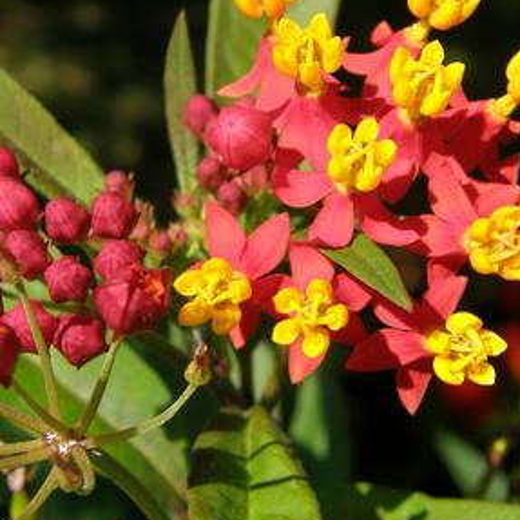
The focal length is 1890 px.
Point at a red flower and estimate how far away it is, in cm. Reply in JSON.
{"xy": [249, 260], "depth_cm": 16.9}
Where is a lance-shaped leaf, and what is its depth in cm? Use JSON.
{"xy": [178, 102], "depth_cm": 19.1}
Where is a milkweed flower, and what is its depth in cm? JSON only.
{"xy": [348, 185], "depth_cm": 16.6}
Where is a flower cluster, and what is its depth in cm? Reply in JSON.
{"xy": [370, 183], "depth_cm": 16.4}
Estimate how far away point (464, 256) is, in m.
0.168
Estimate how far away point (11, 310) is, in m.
0.167
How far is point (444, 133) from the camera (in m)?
0.174
